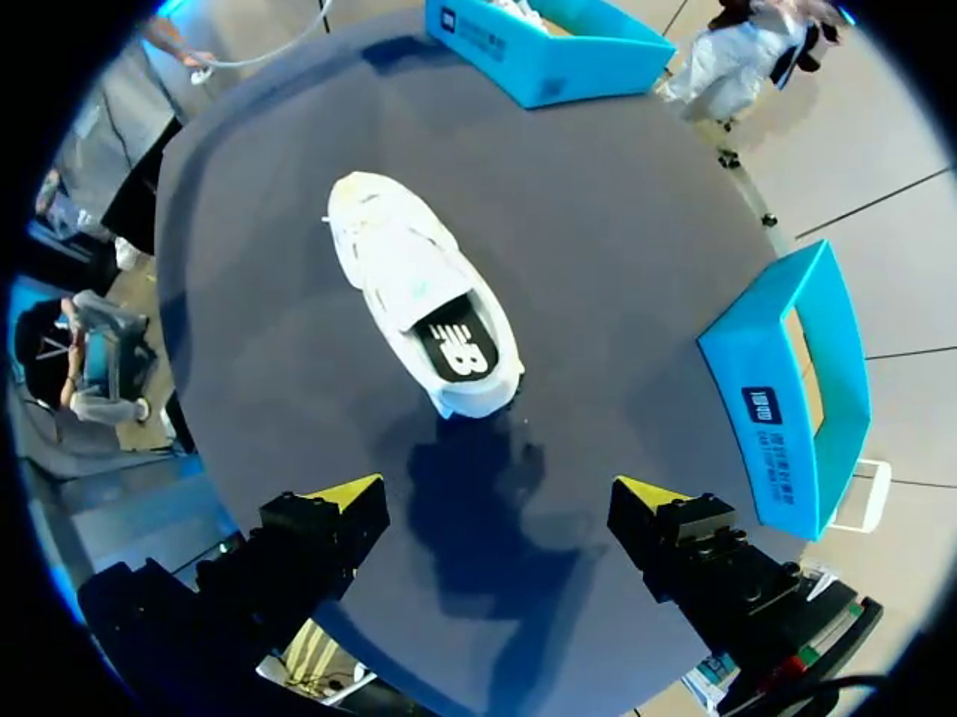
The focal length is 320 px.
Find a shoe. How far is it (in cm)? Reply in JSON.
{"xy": [428, 290], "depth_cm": 22.1}
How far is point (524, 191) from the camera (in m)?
0.338
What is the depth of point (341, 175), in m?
0.313
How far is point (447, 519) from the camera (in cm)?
30.5
